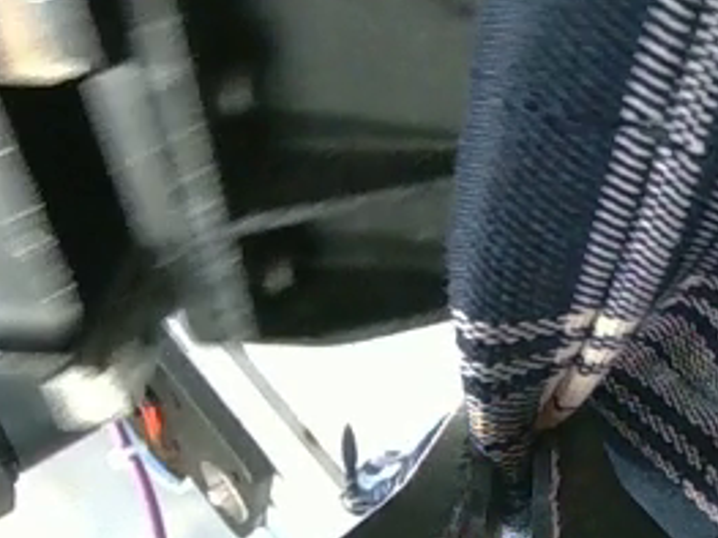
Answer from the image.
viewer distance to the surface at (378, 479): 0.38 meters
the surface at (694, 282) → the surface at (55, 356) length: 0.08 meters
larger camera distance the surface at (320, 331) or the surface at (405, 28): the surface at (320, 331)
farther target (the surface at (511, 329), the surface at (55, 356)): the surface at (55, 356)
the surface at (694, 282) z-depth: 0.12 meters
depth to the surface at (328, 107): 0.13 meters
